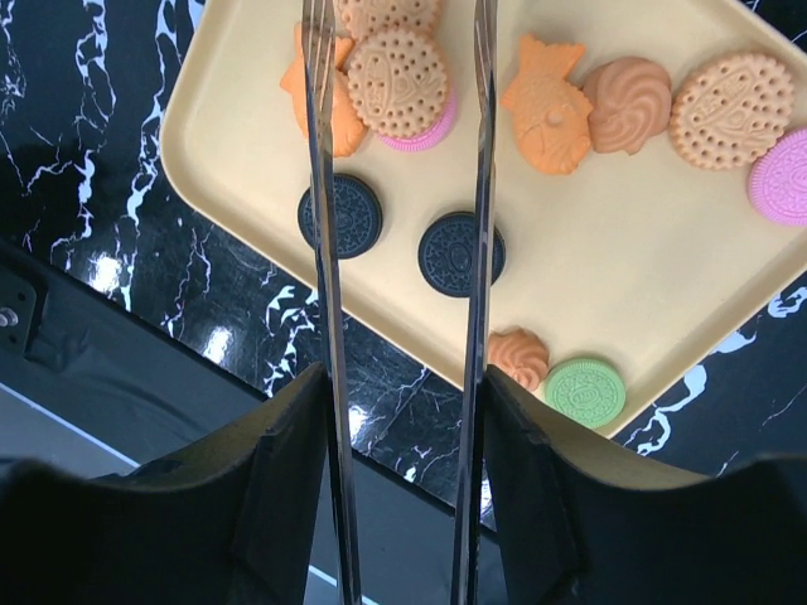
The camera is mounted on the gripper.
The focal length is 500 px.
- Which way is the tray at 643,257 from the gripper, left or right? Answer in a sentence.
- That's right.
- Determine whether the pink cookie at 777,183 is within 10 centimeters of the end-effector fingertips. (yes/no)
- no
- Is the gripper currently to the right of the round orange cookie at 733,110, so that it must move left? (yes/no)
- no
- By how much, and which way, is the fish-shaped cookie at 550,110 off to the side of the gripper? Reply in plain English.
- 6.5 centimeters right to line up with the fish-shaped cookie at 550,110.
- Determine the axial distance between the fingertips and the tray. Answer in a sentence.
- I'd say 10.1 centimeters.
